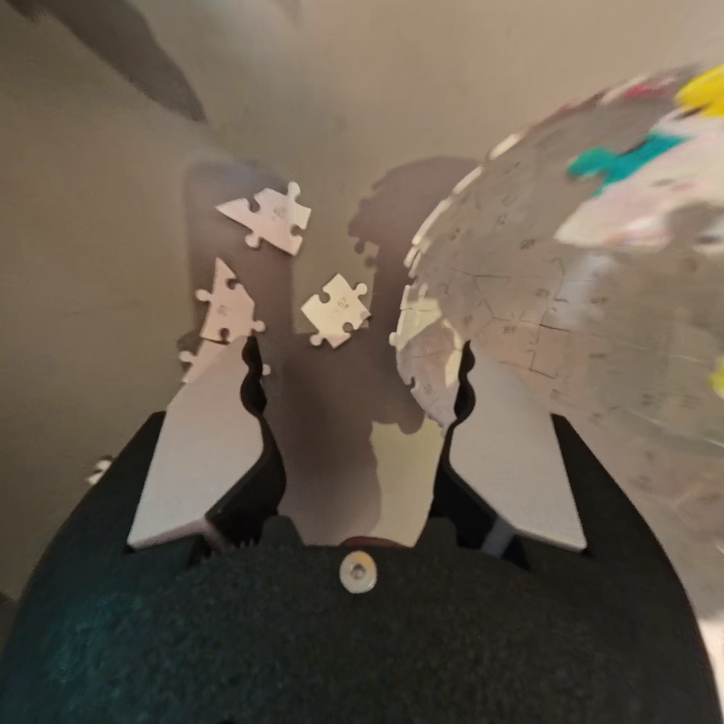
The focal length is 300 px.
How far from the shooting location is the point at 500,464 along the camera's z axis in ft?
0.235

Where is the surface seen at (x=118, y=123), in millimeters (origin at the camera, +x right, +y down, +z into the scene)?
(-113, -111, 141)

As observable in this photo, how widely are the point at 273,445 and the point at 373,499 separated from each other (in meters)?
0.122

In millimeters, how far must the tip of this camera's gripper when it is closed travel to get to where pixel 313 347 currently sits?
32

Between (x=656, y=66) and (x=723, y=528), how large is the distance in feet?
0.650

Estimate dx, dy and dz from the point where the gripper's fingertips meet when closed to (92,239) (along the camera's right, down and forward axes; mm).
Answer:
(-133, -50, 7)

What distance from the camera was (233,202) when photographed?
0.477ft

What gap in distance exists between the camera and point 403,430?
17.2 cm

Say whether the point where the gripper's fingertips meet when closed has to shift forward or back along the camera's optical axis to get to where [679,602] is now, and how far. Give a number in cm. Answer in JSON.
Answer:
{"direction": "back", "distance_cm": 9.4}

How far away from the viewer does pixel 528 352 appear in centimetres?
8.6

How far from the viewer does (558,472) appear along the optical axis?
7.0 cm

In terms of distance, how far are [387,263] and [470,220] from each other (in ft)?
0.318

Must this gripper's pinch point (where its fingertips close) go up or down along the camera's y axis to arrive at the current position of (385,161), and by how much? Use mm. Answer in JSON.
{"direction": "up", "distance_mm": 87}

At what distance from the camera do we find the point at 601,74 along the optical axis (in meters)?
0.141

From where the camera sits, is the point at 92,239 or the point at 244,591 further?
the point at 92,239

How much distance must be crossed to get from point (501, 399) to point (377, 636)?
68 mm

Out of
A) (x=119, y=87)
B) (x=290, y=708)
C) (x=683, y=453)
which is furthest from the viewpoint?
(x=119, y=87)

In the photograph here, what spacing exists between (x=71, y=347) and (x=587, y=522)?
0.735 feet

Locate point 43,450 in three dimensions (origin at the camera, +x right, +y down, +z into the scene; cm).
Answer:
(-17.6, 4.9, 16.9)

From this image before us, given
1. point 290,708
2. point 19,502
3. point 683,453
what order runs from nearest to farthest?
point 290,708 < point 683,453 < point 19,502

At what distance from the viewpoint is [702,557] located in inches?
3.65

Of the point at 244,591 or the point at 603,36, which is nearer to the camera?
the point at 244,591

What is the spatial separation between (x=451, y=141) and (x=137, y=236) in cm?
16.0

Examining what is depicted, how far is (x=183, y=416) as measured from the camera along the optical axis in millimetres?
83

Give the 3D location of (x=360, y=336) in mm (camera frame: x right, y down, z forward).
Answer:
(-1, -14, 162)

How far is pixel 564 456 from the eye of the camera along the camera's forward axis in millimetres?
74

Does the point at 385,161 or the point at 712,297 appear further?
the point at 385,161
